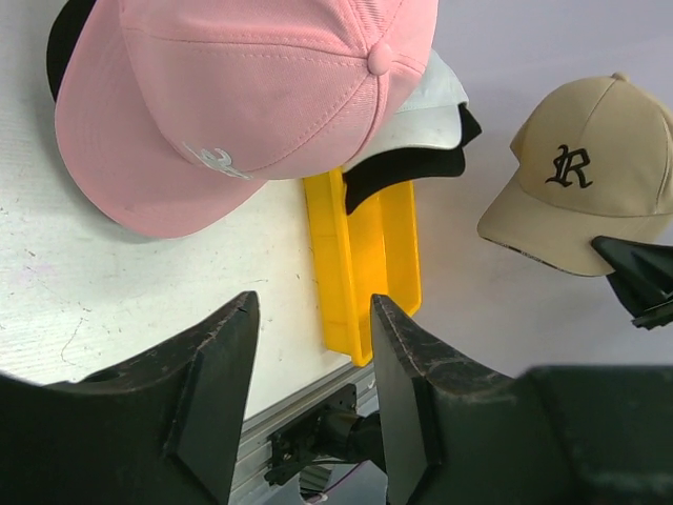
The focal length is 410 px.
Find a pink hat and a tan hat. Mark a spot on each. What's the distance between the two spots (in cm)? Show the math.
Pink hat: at (192, 102), depth ≈ 21.5 cm
Tan hat: at (592, 149), depth ≈ 41.6 cm
Offset across the image ≈ 34.1 cm
Depth offset = 41.6 − 21.5 = 20.1 cm
Distance = √(offset across the image² + depth offset²) = √(34.1² + 20.1²) = 39.6 cm
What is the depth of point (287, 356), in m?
0.53
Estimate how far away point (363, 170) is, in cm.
49.4
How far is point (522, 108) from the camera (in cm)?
69.6
